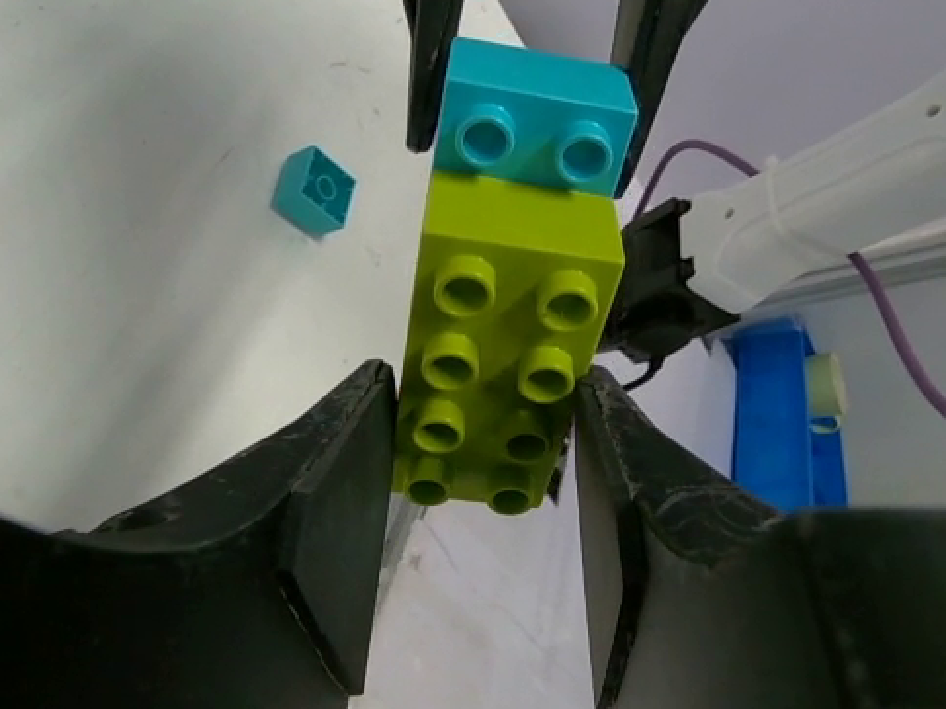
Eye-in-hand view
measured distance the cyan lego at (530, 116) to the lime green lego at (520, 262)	25 millimetres.
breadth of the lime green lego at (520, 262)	31 millimetres.
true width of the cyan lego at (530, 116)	31 millimetres.
